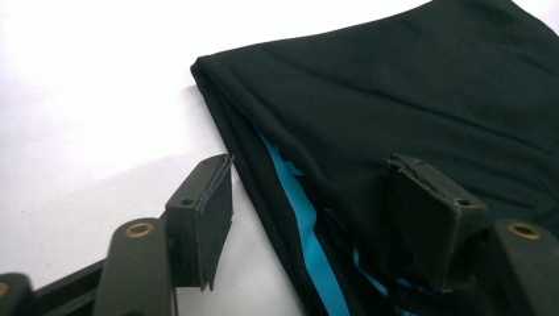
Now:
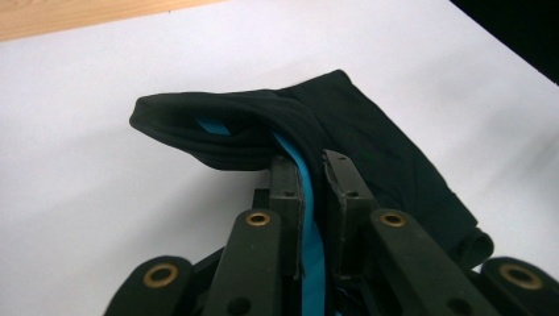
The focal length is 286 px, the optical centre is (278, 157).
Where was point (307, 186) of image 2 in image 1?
moved
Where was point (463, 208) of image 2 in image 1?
out of view
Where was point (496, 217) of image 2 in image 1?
out of view
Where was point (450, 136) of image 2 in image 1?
out of view
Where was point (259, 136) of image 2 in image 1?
moved
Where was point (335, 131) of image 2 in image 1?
[482, 55]
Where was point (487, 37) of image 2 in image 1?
out of view
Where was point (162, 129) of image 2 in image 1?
moved
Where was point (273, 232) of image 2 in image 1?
on the gripper
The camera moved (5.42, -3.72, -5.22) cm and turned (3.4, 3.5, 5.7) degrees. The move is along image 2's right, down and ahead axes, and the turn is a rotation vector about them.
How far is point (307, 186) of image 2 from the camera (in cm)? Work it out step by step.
Same point in image 1: it moved, so can't triangulate
Depth by eye ≈ 9.6 cm
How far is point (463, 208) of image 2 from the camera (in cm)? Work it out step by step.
Same point in image 1: out of view, so can't triangulate
Depth by eye ≈ 22.1 cm
